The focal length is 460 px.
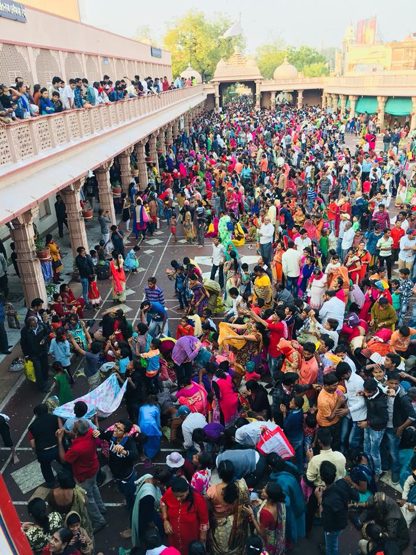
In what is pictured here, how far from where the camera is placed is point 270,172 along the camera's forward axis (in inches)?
715

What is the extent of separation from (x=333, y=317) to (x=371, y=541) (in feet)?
12.0

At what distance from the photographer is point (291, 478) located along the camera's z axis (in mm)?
4383

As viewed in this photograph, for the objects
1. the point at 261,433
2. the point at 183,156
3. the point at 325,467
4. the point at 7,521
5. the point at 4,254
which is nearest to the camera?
the point at 7,521

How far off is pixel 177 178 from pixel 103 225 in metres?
7.47

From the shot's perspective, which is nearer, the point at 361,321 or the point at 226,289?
the point at 361,321

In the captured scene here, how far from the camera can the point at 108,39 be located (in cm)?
2122

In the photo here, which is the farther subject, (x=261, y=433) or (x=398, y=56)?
(x=398, y=56)

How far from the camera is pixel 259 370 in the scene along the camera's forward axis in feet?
24.9

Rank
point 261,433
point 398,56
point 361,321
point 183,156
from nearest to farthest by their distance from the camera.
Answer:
point 261,433, point 361,321, point 183,156, point 398,56

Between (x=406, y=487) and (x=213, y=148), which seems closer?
(x=406, y=487)

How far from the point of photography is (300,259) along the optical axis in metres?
9.44

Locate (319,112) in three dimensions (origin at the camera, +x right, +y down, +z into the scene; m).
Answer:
(10.85, -16.00, 44.25)

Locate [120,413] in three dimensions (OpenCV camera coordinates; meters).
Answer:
(-1.36, 2.12, 7.11)

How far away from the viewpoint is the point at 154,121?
19.6 m

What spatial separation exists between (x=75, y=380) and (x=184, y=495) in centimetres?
448

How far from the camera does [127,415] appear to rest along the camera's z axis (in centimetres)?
708

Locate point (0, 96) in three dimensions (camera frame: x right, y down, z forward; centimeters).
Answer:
(-399, -349, 879)

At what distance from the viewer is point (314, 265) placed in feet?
29.9

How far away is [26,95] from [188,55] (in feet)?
181

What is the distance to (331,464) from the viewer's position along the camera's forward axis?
425cm

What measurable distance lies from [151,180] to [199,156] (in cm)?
462

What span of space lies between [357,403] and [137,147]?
15.1 meters
